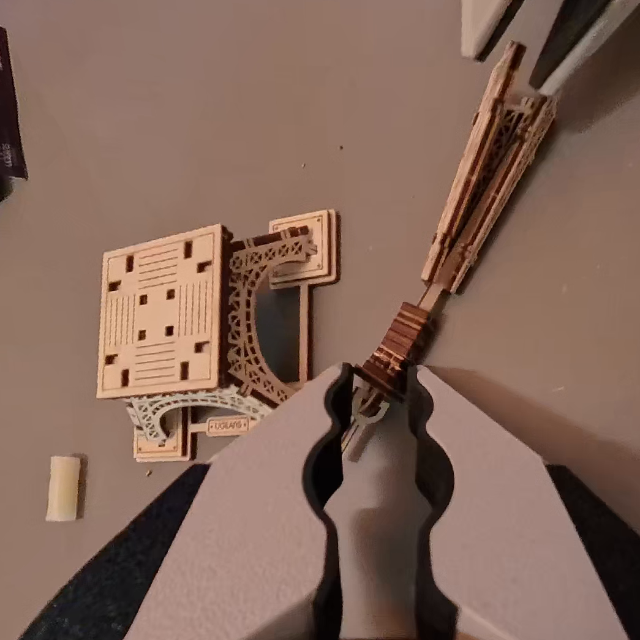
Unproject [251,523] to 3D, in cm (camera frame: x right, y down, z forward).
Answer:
(-1.1, 3.5, 8.0)

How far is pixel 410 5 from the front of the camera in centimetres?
19.3

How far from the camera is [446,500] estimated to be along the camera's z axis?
0.09 m

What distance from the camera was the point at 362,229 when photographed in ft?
0.58

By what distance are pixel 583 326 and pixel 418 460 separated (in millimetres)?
67

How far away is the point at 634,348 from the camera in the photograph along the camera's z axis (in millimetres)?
125

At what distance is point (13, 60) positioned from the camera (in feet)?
0.97

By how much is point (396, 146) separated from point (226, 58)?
8.9 cm

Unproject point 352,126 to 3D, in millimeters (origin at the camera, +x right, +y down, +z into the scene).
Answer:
(14, -63, 191)

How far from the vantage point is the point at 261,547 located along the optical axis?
74 millimetres

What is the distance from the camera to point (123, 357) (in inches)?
6.30

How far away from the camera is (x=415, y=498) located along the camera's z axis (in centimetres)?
14.1

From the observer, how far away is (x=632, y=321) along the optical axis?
5.03 inches

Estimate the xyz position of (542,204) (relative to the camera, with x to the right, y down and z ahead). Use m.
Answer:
(0.068, -0.032, 0.150)
